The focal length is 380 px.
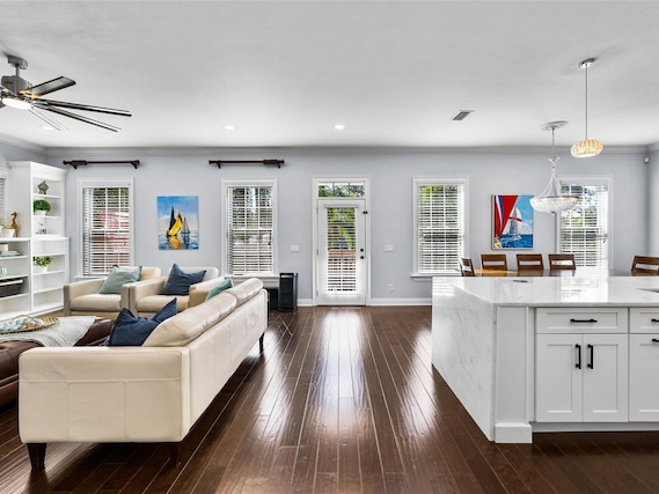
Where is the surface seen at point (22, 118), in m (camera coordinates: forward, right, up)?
(5.40, -4.28, 1.79)

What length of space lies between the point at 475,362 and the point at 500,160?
18.4 ft

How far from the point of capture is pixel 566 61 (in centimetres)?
352

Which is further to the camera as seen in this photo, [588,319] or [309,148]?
[309,148]

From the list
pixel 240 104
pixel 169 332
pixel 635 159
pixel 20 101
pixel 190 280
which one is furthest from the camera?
pixel 635 159

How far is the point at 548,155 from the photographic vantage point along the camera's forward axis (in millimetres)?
7044

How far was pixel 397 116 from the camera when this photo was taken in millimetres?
5193

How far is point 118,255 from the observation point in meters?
7.33

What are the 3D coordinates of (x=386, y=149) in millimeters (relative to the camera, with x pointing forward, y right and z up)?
(7046, 1056, 1805)

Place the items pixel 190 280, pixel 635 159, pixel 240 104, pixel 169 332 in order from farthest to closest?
pixel 635 159 → pixel 190 280 → pixel 240 104 → pixel 169 332

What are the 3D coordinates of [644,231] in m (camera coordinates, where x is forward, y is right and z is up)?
(7.08, 5.95, 0.28)

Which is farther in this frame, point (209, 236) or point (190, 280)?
point (209, 236)

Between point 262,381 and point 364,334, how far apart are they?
1.94 meters

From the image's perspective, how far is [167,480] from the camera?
2002mm

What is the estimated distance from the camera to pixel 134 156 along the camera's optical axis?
720 cm

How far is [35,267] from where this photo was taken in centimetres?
658

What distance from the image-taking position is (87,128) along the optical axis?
594 cm

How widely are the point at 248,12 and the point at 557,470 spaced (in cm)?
354

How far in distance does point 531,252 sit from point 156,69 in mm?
6713

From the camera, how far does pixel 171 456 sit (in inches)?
84.6

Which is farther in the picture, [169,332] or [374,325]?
[374,325]

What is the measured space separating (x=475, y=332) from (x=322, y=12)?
254 centimetres

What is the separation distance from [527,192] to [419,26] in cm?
514
